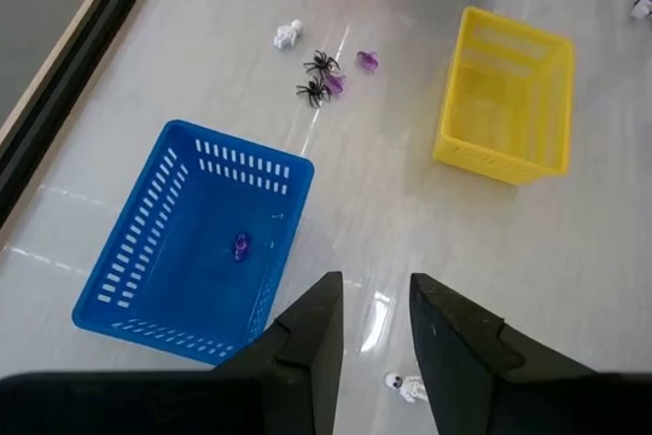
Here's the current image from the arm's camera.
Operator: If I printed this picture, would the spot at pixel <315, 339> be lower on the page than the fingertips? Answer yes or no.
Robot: Yes.
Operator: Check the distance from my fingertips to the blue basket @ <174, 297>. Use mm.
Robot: I estimate 238 millimetres.
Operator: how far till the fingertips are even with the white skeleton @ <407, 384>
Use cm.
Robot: About 14.5 centimetres, forward only.
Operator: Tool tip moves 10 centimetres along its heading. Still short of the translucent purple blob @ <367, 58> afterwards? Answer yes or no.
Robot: Yes
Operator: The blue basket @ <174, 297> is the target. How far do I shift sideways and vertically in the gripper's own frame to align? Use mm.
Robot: It's 140 millimetres left and 101 millimetres down.
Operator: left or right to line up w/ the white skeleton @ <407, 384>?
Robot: It's right for the white skeleton @ <407, 384>.
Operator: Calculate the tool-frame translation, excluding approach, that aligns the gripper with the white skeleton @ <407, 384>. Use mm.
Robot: Move 40 millimetres right and 167 millimetres down.
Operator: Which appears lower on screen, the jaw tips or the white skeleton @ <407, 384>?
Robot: The white skeleton @ <407, 384> is lower in the camera image.
